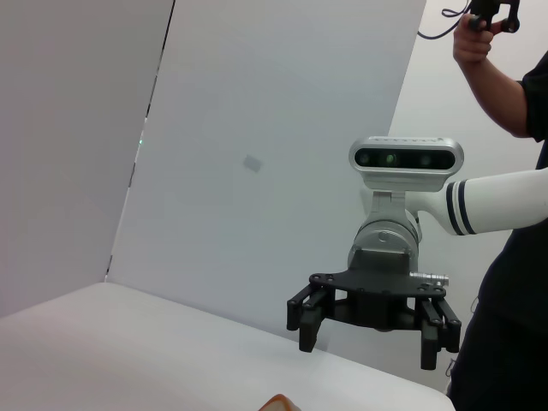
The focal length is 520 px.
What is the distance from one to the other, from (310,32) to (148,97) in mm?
293

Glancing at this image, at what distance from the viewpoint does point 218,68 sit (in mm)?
887

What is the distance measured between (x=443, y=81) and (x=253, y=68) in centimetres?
112.4

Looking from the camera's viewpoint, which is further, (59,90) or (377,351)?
(377,351)

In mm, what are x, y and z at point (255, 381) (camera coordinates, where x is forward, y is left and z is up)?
(672, 16, -223)

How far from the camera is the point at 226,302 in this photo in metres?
0.894

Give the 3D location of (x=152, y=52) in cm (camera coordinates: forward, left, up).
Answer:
(86.5, 19.0, 25.6)

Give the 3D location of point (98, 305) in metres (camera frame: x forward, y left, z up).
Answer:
(0.791, 0.256, -0.147)

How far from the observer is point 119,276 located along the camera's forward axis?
3.018ft

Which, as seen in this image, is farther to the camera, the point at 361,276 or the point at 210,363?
the point at 210,363

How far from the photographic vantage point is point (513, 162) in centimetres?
176.8

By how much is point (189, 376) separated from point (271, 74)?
19.65 inches

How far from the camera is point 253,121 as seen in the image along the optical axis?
2.889 feet

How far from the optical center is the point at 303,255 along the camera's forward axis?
0.875 metres

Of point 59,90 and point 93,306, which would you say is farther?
point 93,306

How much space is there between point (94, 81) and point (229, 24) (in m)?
0.274

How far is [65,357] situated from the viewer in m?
0.602

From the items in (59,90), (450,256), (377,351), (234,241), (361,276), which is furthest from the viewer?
(450,256)

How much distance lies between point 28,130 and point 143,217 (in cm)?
32.5

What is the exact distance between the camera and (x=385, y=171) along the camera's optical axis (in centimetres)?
44.7

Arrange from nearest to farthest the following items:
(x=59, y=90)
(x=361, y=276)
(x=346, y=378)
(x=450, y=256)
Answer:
(x=361, y=276) < (x=59, y=90) < (x=346, y=378) < (x=450, y=256)

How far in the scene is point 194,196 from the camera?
0.899 m

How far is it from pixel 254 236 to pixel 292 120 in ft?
0.677
